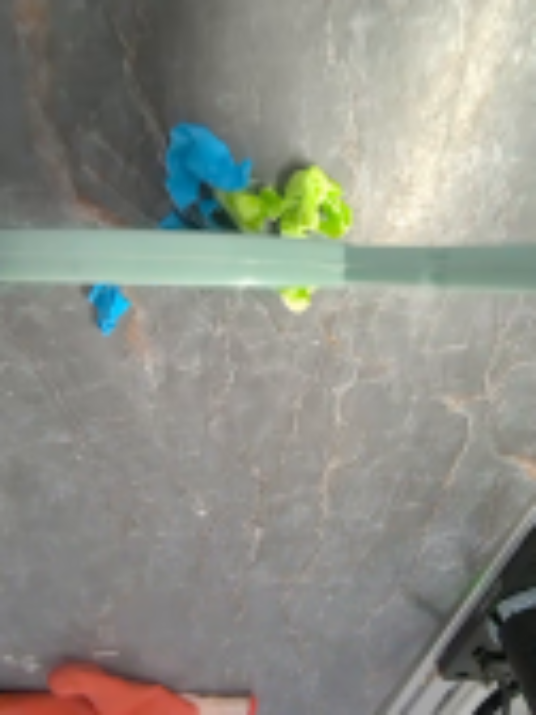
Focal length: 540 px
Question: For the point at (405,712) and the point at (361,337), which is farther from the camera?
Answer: point at (405,712)

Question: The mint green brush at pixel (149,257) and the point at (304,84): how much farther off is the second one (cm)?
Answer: 9.5

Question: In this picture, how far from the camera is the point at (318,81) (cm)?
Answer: 18.9

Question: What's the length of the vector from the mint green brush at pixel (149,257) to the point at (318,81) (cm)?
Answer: 13.3

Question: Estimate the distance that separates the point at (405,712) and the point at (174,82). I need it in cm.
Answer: 56.5

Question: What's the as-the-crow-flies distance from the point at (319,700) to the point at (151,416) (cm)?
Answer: 35.2

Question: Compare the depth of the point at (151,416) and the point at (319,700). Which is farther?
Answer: point at (319,700)

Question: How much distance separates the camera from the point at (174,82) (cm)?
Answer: 18.5

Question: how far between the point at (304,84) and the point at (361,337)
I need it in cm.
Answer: 12.4

